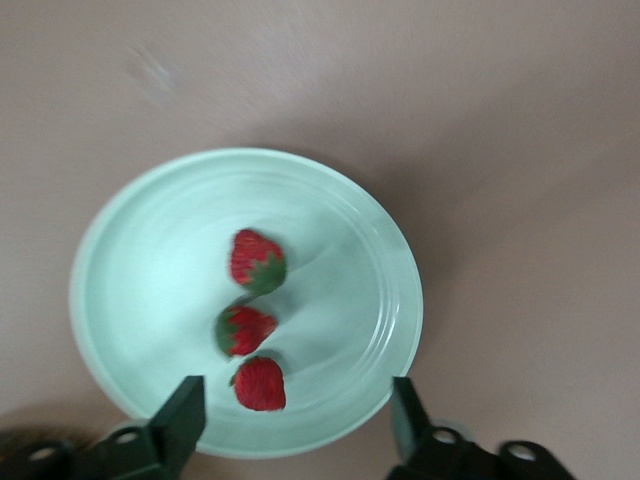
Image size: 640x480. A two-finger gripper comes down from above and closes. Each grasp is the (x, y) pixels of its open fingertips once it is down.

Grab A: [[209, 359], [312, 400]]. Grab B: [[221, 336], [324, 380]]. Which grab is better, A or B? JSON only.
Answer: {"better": "A", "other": "slips"}

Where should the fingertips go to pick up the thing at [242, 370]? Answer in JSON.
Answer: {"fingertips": [[217, 369], [305, 390]]}

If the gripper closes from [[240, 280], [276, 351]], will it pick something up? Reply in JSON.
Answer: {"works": false, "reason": "blocked"}

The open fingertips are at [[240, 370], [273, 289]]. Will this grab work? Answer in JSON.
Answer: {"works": false, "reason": "blocked"}

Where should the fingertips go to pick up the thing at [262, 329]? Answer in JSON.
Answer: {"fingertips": [[230, 287], [257, 355]]}

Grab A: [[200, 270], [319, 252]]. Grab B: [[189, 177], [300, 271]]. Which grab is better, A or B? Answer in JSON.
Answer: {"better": "A", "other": "slips"}

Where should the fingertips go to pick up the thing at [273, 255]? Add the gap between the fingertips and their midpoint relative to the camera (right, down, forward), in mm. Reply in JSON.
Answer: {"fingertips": [[234, 291], [282, 224]], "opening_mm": 51, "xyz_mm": [-38, 8, 227]}

